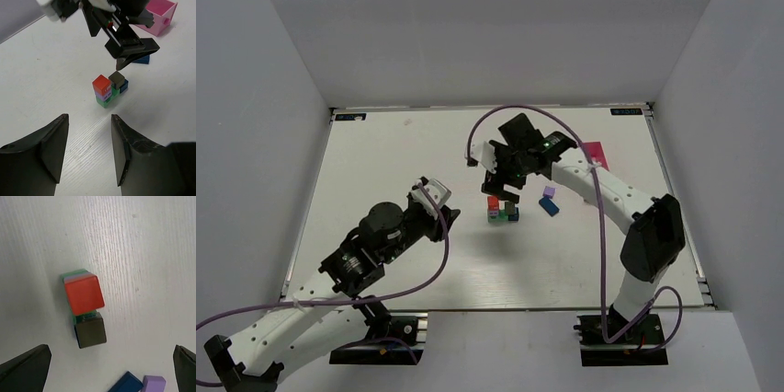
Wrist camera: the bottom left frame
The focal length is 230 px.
[INFO] sideways offset of the red cube at pixel column 83, row 293 from fingertips (metres): left: 0.03
[INFO] the loose light purple cube at pixel column 153, row 387 lateral side: right
[INFO] the grey-brown cube at pixel column 91, row 331 left-right relation to gripper: left
